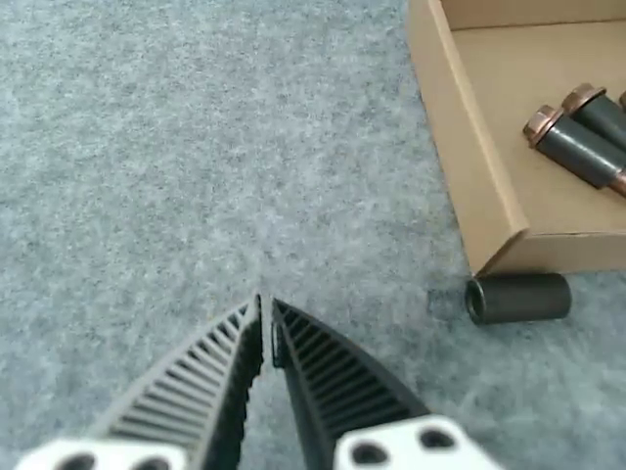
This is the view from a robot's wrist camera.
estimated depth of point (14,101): 21.1 centimetres.
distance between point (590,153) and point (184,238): 17.5 centimetres.
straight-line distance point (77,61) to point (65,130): 4.4 centimetres.
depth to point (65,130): 20.2 centimetres.
